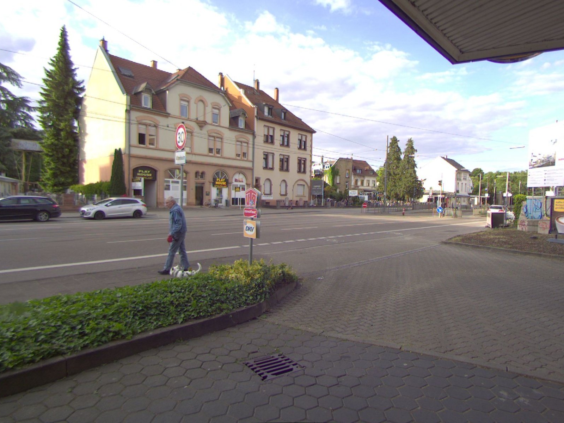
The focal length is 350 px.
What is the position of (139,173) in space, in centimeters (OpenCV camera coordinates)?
(-1385, -357, 3453)

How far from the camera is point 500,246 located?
10.9 m

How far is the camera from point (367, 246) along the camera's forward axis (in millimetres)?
12497

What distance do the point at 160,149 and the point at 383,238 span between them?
90.1ft

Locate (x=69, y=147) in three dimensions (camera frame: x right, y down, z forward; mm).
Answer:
(-24726, -7189, 41597)

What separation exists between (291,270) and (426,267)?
11.0 feet

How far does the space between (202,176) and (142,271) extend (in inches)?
1297

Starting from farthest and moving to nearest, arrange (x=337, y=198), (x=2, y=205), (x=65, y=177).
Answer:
(x=337, y=198) → (x=65, y=177) → (x=2, y=205)

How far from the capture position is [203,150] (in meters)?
39.4

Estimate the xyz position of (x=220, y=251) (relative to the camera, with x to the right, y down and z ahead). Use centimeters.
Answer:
(-193, 122, 1100)

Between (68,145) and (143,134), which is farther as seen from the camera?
(68,145)

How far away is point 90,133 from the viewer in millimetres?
38351

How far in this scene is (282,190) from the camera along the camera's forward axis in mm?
49725

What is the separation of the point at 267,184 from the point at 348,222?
25616mm

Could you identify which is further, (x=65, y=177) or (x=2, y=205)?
(x=65, y=177)

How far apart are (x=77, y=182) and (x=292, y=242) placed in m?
35.4

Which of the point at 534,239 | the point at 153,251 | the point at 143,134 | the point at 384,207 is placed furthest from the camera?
the point at 384,207

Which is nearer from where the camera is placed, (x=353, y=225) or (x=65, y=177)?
(x=353, y=225)

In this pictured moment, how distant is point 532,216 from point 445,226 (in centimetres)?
483

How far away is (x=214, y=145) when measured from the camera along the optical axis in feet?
133

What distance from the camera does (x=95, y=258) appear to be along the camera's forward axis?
949cm

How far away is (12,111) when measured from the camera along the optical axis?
6637 centimetres

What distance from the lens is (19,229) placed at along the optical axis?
1487 centimetres
